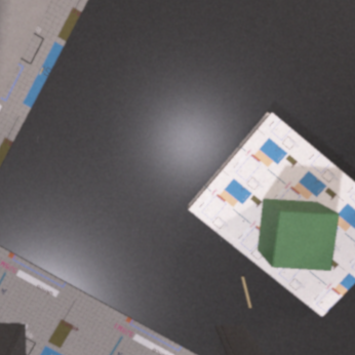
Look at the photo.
Question: Am I closer to the driver bit or to the cube? Answer in a sentence.
Answer: The cube sits closer.

Question: Left or right of the gripper: the book? Tell me briefly.
Answer: The book? right.

Question: how far ahead along the gripper direction is the book
[m] Answer in a sentence.
Answer: That'd be 0.304 m.

Question: vertical offset, wrist-cam image, gripper line to the book
[m] Answer in a sentence.
Answer: I'd say 0.015 m up.

